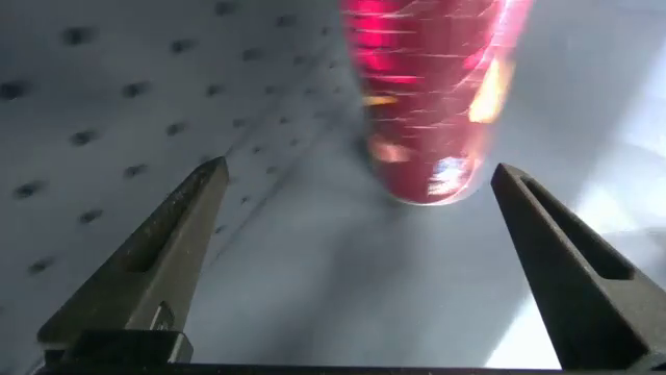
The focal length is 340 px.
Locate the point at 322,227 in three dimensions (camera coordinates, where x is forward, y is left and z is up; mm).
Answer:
(212, 6, -22)

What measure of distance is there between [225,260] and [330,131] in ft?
0.37

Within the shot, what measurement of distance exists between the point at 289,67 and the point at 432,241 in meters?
0.13

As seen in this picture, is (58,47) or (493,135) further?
(493,135)

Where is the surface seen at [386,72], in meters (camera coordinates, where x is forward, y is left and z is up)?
(0.140, -0.022, 0.049)

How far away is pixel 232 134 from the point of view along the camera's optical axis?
17.5 cm

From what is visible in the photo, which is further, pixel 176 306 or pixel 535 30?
pixel 535 30

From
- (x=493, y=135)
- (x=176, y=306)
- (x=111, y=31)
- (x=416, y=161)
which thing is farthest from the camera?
(x=493, y=135)

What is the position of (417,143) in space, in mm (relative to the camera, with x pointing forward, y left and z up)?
(168, -42, 24)

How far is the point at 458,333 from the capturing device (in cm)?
17.5

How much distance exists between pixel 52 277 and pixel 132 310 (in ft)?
0.33

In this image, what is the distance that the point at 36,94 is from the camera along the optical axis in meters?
0.10

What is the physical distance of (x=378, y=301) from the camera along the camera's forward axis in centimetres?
18.7

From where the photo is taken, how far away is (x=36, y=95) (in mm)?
104

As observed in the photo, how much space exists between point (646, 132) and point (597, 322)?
199 mm

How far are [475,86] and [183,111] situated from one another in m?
0.12

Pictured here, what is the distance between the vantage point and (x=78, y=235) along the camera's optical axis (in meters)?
0.14

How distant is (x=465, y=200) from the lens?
20.9 centimetres

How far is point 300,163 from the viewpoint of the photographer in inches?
9.23

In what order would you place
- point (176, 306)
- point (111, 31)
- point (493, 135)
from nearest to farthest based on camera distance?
point (176, 306)
point (111, 31)
point (493, 135)

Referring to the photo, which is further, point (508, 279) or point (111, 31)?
point (508, 279)

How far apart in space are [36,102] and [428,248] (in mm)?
185

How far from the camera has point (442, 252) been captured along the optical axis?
0.645 ft
